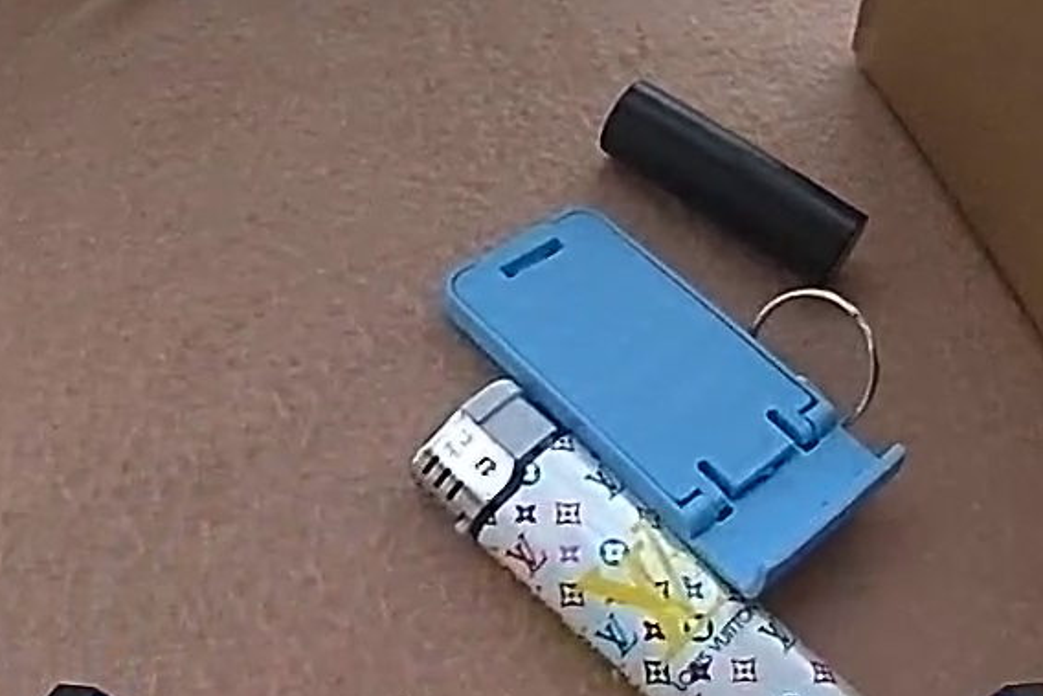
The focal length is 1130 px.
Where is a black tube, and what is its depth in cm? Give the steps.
Position in the image: (733, 177)
Edge pixels: (611, 109), (846, 256)
Span in the image = √((846 - 611)² + (256 - 109)²) = 277 px
True span ≈ 5.1 cm
Depth = focal length × true span / span in the image = 1130 × 5.1 / 277 = 20.8 cm
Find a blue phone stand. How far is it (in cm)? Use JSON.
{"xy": [660, 386], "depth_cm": 18.2}
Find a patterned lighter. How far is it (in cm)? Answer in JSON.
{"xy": [643, 610], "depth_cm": 16.0}
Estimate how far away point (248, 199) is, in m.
0.20
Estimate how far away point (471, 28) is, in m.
0.23
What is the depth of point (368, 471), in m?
0.18
